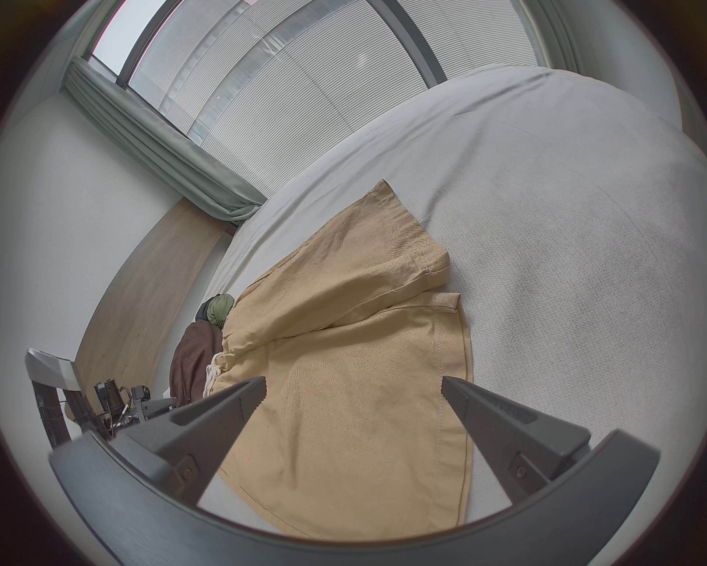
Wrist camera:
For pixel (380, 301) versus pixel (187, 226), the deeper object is pixel (187, 226).
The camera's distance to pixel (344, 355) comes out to 0.191 meters.
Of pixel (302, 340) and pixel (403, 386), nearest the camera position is pixel (403, 386).
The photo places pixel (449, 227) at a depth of 0.191 meters.
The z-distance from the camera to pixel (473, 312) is 0.137 meters.
